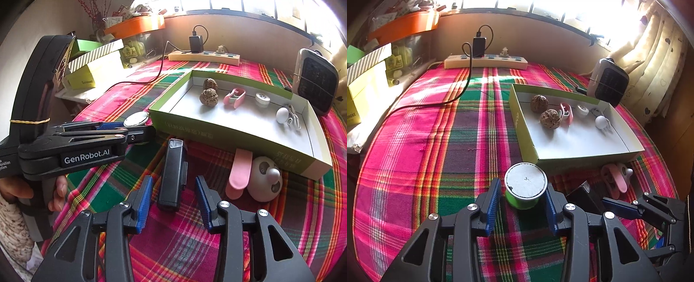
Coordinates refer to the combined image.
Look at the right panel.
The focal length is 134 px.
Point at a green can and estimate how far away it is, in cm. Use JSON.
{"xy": [525, 188], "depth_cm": 9.8}
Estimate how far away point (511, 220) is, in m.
0.109
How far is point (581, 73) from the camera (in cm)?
53.0
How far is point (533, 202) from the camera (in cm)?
10.0
